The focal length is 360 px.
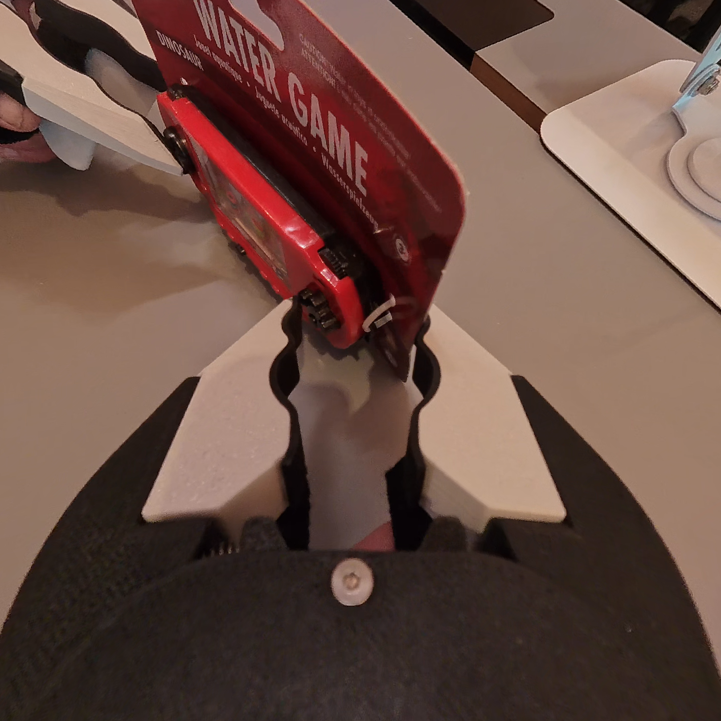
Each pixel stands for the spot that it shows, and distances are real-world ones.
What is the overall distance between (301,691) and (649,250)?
288mm

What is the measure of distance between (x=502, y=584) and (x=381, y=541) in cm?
13.9

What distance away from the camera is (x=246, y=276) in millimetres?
223

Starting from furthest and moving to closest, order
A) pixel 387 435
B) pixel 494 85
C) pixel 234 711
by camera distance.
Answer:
1. pixel 494 85
2. pixel 387 435
3. pixel 234 711

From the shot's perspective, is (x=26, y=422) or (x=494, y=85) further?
(x=494, y=85)

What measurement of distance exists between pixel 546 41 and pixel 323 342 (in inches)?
13.20

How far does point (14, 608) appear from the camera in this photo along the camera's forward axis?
5.3 centimetres

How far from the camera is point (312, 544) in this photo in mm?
179

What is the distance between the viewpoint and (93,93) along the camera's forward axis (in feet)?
0.51

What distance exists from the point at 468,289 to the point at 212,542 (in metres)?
0.20

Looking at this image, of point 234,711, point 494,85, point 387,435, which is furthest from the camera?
point 494,85

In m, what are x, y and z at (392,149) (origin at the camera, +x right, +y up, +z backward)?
(0.008, 0.051, -0.083)

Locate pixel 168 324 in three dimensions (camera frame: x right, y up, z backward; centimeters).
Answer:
(-11.6, 2.3, -21.3)

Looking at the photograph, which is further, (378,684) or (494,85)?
(494,85)

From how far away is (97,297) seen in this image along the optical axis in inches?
8.62

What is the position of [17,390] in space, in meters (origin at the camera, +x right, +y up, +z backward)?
(-0.192, -0.016, -0.201)

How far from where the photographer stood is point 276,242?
14.2cm

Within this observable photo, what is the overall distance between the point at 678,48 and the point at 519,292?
29.4 centimetres

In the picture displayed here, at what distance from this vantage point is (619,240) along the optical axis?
231 millimetres

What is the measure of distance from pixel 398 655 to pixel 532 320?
20.3 cm

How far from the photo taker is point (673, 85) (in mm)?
270

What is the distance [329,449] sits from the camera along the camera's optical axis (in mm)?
192

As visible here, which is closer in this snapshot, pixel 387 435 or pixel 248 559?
pixel 248 559
